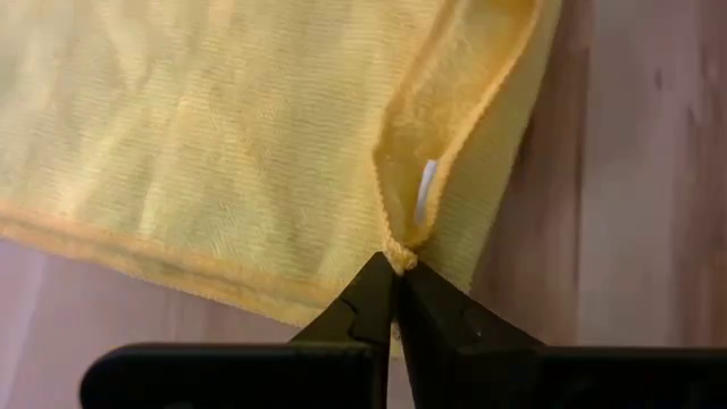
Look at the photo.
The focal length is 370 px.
> What is the Euclidean distance between the small white tag seen at (425, 191) and the wooden table seen at (648, 170)? Answer in centimetres.
7.2
> The yellow towel seen at (228, 135) closer than 7.3 cm to the lens?
no
> Is the spot at pixel (168, 105) nearer the camera than the small white tag seen at (425, 191), or is it the reverse?
small white tag seen at (425, 191)
> Tell which is farther away: the spot at pixel (36, 235) or the wooden table seen at (648, 170).
spot at pixel (36, 235)
> I need the actual distance from the spot at pixel (353, 199) to the yellow towel seen at (228, 135), not the on-screen one. Answer in centimetres.
5.4
> Find the distance between the spot at pixel (442, 245) and the camera. Answer in centimetres.
11.6
